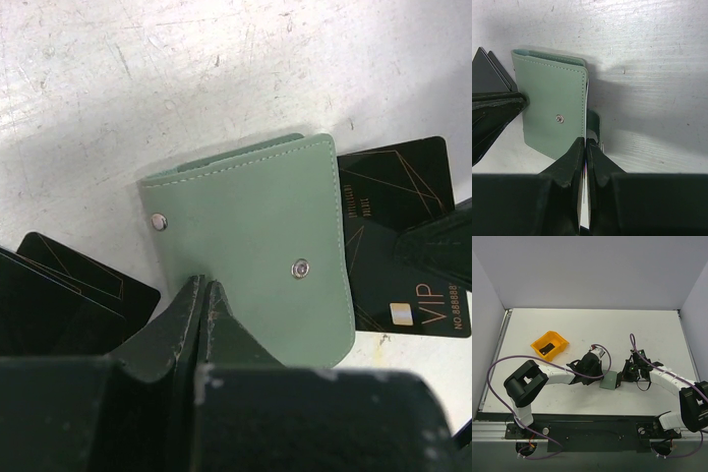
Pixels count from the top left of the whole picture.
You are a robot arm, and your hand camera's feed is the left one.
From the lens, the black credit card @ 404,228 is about 6.5 in away.
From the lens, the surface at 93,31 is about 5.1 in away.
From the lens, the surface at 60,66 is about 5.0 in away.
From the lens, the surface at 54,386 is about 1.2 in away.
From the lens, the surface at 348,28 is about 7.0 in away.
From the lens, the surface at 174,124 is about 5.8 in away.
